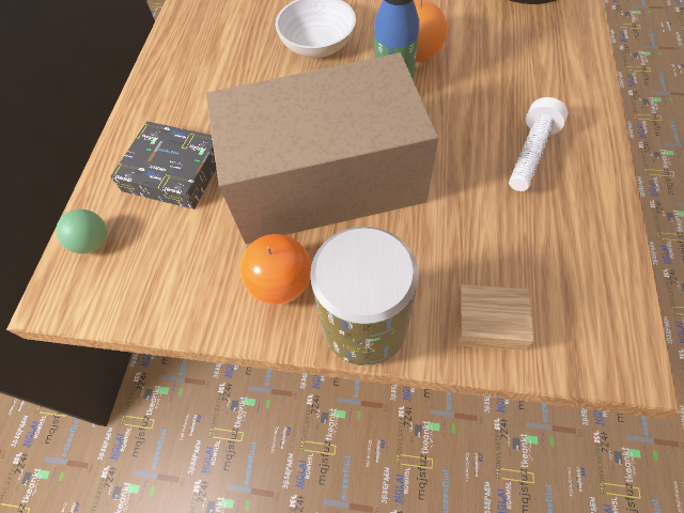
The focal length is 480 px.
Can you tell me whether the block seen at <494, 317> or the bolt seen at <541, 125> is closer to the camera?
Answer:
the block
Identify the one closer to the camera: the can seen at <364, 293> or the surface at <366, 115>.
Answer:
the can seen at <364, 293>
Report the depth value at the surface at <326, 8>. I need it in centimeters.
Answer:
60.1 cm
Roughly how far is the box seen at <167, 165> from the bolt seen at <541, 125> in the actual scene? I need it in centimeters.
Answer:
38.0 cm
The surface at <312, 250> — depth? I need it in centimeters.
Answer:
46.2 cm
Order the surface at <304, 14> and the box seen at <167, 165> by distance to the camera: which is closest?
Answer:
the box seen at <167, 165>
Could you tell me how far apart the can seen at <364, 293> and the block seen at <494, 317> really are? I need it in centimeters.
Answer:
13.5 cm
